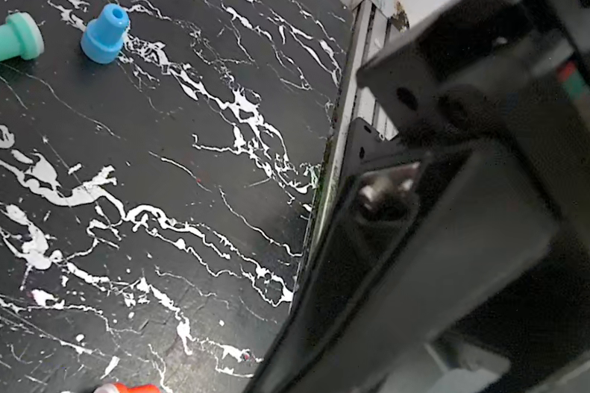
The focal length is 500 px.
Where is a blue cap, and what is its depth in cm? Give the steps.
Position in the image: (104, 36)
Endpoints: (93, 59), (120, 6)
Apparent size = √((120 - 93)² + (59 - 6)²) = 59 px
True size ≈ 4.0 cm
Distance = focal length · true size / apparent size = 500 · 4.0 / 59 = 33.9 cm
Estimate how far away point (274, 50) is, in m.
0.500
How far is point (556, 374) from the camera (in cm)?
9.6
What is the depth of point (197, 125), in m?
0.401
